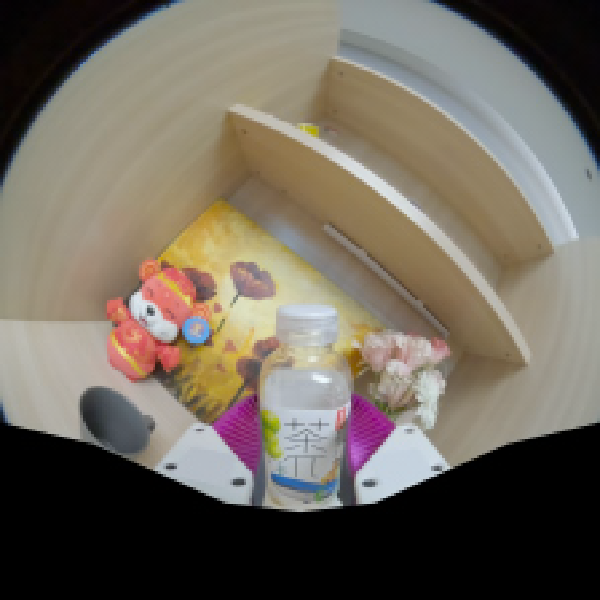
1. In this picture, how far from the camera is pixel (x=135, y=301)? (in mm) Return JSON.
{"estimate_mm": 324}
2. Distance of pixel (x=478, y=287) from the lens? (in mm) Return JSON.
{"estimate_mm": 278}
3. In this photo, does pixel (x=293, y=180) lie less than 1000 mm from the point the shot was taken from? Return JSON.
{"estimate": true}
4. Range to pixel (x=188, y=127)? (in mm) Return JSON.
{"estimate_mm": 269}
5. Ranking pixel (x=223, y=132) and pixel (x=480, y=365) by distance from the camera, which comes out farther? Return JSON.
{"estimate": "pixel (x=480, y=365)"}
6. Tell me the distance from the viewpoint to pixel (x=194, y=186). (in mm) Return JSON.
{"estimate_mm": 404}
